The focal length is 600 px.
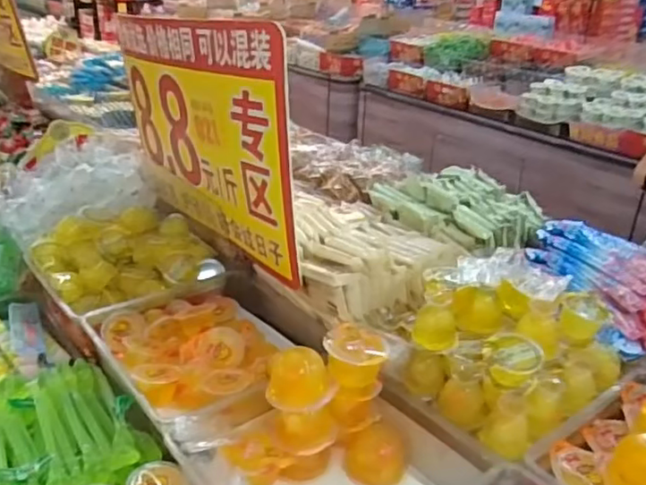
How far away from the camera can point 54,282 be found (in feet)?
3.483

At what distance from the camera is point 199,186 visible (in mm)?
1082

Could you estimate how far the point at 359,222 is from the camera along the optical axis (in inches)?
42.92

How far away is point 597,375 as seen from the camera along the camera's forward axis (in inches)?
33.09

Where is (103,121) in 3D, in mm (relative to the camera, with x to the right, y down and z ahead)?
(-647, -357, 1776)

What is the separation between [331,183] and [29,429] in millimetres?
723

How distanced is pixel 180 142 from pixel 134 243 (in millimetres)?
220

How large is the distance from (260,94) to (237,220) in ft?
0.834

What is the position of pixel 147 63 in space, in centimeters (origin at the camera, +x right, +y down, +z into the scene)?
(-31.7, -32.2, 108.8)

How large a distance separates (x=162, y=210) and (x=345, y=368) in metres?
0.685

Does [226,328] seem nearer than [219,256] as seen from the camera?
Yes

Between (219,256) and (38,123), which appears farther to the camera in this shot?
(38,123)

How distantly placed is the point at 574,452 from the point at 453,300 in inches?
9.56

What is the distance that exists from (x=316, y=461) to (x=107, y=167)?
2.757ft

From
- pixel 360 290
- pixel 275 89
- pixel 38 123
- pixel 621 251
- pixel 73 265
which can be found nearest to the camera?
pixel 275 89

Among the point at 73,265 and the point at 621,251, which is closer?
the point at 621,251

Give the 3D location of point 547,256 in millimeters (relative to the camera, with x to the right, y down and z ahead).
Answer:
(393, 24, 1057)

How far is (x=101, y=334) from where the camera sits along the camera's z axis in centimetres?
95.4

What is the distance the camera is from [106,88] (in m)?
1.957

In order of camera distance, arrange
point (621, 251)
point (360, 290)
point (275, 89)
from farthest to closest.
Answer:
point (621, 251) → point (360, 290) → point (275, 89)

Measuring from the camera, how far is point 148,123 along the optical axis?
120.4 cm

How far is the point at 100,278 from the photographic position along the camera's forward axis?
3.576ft

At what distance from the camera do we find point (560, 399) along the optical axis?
0.775m
